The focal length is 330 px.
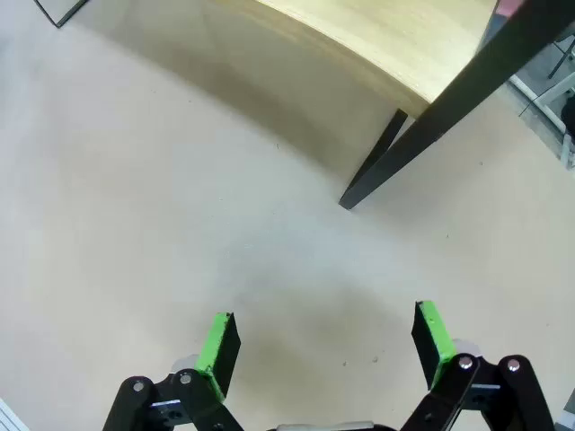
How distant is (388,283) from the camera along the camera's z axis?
0.24 metres

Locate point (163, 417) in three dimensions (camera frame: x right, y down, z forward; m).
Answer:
(-0.036, 0.060, 0.084)

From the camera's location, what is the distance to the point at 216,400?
82 millimetres

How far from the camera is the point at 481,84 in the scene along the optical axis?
7.8 centimetres

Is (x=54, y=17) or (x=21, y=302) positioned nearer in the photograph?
(x=21, y=302)

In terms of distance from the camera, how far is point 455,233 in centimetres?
25.0

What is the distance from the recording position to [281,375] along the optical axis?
0.764ft

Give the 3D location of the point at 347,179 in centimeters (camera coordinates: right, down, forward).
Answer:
(5.3, -3.6, 25.3)

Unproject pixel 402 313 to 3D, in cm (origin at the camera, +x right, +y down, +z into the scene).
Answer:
(9.6, 7.1, 24.1)

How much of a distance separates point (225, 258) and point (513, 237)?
259mm

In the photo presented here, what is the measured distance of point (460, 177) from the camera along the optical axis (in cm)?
25.6

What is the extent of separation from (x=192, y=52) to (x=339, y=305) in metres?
0.26

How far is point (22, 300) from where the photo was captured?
0.23 m

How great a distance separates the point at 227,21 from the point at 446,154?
0.24 meters

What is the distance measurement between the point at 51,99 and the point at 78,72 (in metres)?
0.04

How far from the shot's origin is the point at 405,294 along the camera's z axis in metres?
0.24

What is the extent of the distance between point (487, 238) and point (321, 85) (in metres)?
0.20

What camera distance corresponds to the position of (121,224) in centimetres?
24.5

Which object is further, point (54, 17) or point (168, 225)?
point (54, 17)

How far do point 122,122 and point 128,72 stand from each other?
0.05 m
